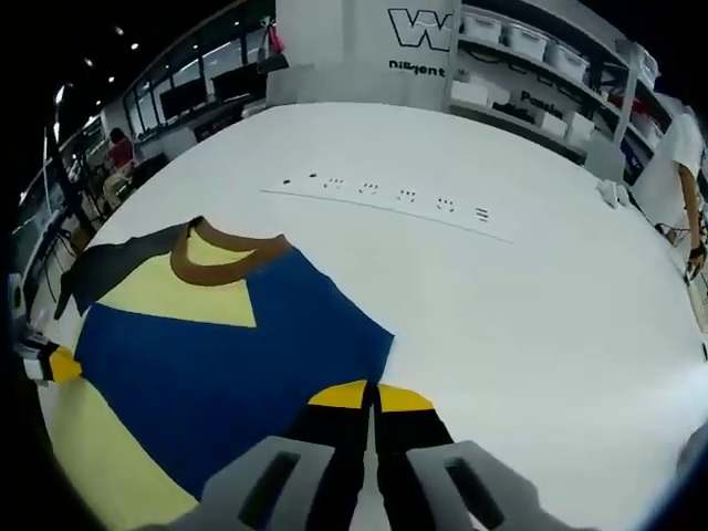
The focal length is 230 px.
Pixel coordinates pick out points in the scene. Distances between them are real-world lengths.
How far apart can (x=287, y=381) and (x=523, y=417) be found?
148mm

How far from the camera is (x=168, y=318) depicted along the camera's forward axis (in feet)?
0.44

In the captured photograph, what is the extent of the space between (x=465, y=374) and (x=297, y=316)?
0.365ft

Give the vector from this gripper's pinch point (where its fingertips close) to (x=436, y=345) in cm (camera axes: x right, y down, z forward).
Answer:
(3.2, -1.3, 1.0)

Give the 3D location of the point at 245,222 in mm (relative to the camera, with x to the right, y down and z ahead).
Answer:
(-124, -56, 211)

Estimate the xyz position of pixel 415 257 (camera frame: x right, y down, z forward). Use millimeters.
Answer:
(39, -16, 183)

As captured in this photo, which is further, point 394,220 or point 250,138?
point 250,138

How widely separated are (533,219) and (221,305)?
338mm

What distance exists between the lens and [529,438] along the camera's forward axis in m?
0.09

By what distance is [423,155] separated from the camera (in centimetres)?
31.9

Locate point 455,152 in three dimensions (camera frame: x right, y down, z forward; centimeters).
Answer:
(15.3, -21.7, 34.2)

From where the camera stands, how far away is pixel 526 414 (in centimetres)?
10.4

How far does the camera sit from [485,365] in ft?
0.42

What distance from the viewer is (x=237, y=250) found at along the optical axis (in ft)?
0.60

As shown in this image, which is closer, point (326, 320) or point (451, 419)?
point (451, 419)

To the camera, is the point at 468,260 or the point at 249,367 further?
the point at 468,260

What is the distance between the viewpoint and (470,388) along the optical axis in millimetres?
119

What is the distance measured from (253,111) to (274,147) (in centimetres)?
183.4

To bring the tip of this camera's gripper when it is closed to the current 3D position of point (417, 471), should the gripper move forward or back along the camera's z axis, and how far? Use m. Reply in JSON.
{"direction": "back", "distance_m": 0.083}

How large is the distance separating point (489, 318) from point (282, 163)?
32.5 cm

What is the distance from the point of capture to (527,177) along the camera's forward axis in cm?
31.3

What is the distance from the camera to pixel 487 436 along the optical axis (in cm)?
10.0

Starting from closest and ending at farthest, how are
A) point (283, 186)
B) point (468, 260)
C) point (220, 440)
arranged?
point (220, 440), point (468, 260), point (283, 186)

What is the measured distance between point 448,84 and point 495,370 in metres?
1.82

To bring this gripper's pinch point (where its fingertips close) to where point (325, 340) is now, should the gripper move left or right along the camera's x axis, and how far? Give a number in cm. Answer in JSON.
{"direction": "left", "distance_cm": 3.6}

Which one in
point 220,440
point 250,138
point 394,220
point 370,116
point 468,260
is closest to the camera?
point 220,440

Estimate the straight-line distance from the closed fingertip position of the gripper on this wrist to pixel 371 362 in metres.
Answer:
0.01
